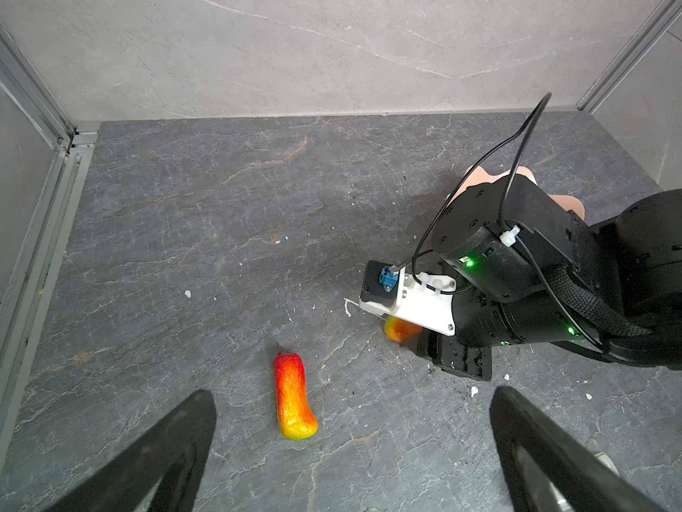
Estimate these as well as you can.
(1) Which is farther away in this picture, point (647, 247) or point (247, 348)?
Solution: point (247, 348)
(2) Between point (647, 247) and point (355, 61), how far is it (cm)?
Solution: 51.5
(3) How far does point (655, 159) sit from point (602, 203) (cm)?
Solution: 19.9
